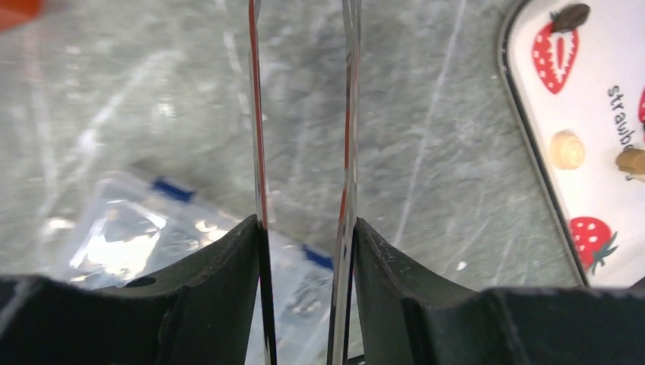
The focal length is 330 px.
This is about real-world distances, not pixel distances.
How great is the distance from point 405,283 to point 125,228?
0.233 meters

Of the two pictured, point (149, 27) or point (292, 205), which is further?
point (292, 205)

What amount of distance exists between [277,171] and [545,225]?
11.19 inches

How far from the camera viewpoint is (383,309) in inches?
2.90

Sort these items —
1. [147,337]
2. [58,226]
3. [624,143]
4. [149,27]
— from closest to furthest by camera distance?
[147,337] → [149,27] → [58,226] → [624,143]

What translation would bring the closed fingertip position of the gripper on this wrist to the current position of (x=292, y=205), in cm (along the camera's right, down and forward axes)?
(-1.8, 0.0, 12.7)

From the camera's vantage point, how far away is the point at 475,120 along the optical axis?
28.8 cm

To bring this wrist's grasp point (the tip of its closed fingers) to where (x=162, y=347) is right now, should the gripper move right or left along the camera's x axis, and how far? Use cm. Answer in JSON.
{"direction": "left", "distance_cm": 2.3}

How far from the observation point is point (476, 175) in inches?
11.97

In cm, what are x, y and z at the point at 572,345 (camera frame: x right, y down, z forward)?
(2.3, 1.5, 3.0)

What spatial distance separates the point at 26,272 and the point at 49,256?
0.82 inches

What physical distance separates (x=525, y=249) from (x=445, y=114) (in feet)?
0.585

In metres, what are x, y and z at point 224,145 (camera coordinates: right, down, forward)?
(-0.075, -0.030, 0.251)

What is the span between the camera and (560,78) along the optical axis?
289 mm

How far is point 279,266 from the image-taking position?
10.75 inches

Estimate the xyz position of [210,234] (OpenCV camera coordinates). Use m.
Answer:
(-0.090, 0.040, 0.264)

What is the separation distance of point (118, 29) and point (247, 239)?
7.58 inches

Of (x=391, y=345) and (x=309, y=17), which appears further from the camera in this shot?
(x=309, y=17)

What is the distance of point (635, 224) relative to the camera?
0.359 metres

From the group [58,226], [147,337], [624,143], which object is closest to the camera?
[147,337]

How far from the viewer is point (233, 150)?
0.833ft

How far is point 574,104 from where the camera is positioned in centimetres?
30.0

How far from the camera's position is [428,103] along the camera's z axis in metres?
0.275

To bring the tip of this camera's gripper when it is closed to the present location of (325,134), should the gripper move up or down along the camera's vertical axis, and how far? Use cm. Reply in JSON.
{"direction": "up", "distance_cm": 5.7}

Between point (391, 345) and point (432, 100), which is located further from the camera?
point (432, 100)

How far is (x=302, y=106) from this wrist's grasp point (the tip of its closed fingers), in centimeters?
13.1

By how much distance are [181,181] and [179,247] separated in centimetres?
5.5
